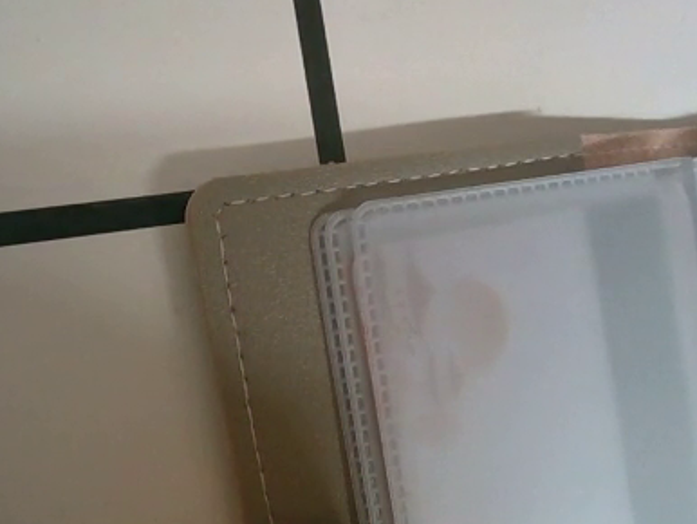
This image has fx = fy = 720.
Query: What's the camera's distance to pixel (x=213, y=20)?
Result: Roughly 9.5 cm from the viewpoint.
Query: For this image, is pixel (x=396, y=266) less than 4 cm away from the camera?
Result: No
Query: At what distance from the camera does pixel (x=237, y=261) appear?
Result: Approximately 8.9 cm.
Query: What distance is pixel (x=457, y=304) from the camera at?
Result: Approximately 9.7 cm.
Query: Can you tell how far pixel (x=519, y=239) is from the camera?
Result: Maybe 10.2 cm.
